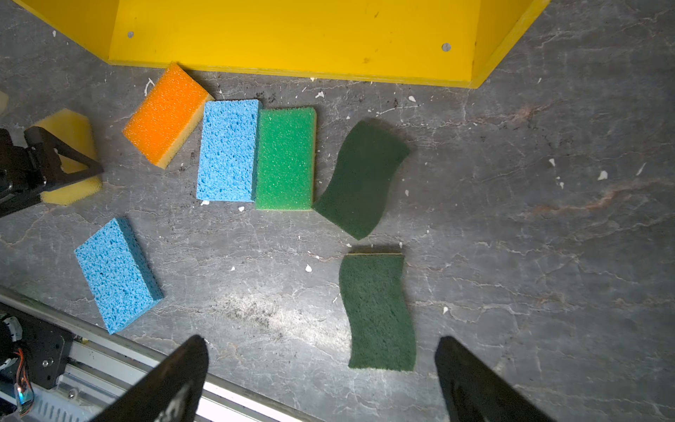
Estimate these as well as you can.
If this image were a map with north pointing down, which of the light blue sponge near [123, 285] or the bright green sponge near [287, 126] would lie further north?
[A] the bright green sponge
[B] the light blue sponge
B

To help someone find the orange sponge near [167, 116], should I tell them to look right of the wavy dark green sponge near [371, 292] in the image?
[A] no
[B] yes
A

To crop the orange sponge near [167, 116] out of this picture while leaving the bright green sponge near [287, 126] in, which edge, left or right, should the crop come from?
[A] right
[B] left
B

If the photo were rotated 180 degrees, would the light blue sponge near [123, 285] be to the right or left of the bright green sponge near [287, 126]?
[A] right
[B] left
A

